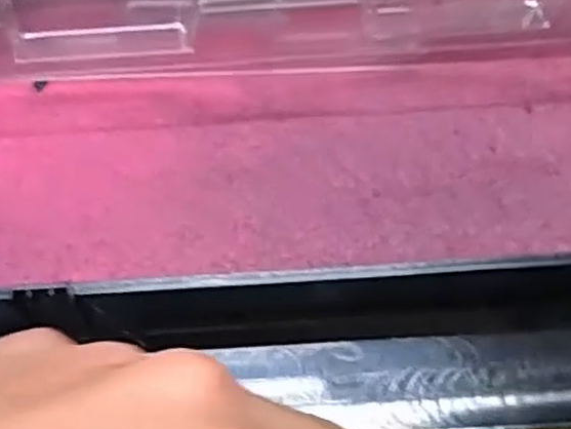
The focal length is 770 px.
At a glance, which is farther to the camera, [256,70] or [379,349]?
[256,70]

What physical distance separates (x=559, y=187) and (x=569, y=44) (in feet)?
0.166

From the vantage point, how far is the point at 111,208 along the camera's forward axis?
0.804ft

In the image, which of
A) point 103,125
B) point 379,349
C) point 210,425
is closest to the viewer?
point 210,425

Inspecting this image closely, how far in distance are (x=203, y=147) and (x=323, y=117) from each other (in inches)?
1.60

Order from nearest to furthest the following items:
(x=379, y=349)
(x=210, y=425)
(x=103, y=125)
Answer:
1. (x=210, y=425)
2. (x=379, y=349)
3. (x=103, y=125)

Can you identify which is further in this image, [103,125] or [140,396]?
[103,125]

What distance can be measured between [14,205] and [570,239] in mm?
175

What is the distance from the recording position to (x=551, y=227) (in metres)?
0.261

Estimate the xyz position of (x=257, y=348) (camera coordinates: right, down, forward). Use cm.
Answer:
(-0.8, 4.0, 23.0)

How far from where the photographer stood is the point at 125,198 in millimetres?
247

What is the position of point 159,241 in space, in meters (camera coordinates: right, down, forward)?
(-0.040, 0.008, 0.242)

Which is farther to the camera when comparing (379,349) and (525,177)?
(525,177)

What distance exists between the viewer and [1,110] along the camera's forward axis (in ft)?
0.831

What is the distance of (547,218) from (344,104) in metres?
0.073

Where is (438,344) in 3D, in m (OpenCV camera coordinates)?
(0.044, 0.039, 0.237)

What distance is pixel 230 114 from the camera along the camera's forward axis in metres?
0.262

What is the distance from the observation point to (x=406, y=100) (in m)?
0.272

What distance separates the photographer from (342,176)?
0.851 feet

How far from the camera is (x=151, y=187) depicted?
9.83 inches

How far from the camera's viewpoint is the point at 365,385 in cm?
22.8

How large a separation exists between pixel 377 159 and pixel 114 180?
86 millimetres

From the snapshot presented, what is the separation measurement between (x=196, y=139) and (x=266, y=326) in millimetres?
68
